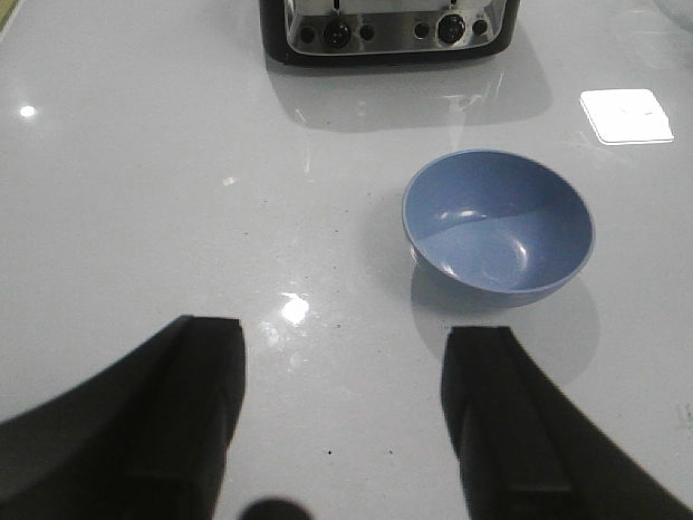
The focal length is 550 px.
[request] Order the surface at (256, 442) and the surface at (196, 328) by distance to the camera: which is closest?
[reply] the surface at (196, 328)
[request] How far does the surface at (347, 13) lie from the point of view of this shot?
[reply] 52.9 cm
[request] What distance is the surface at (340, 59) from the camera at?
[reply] 55.7 cm
